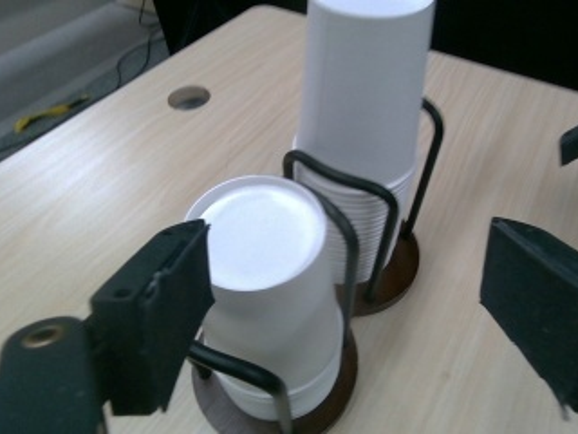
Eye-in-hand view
Query: Find out if point column 147, row 217 is farther than 200 mm from the camera
(yes/no)
Result: yes
Query: does point column 87, row 49 sit closer to the lens than point column 470, row 313 does
(yes/no)
Result: no
Query: camera-to-point column 139, row 17 minus camera-to-point column 223, row 360?
Result: roughly 1846 mm
Query: What's the range from the camera to point column 309, row 230?
Result: roughly 147 mm
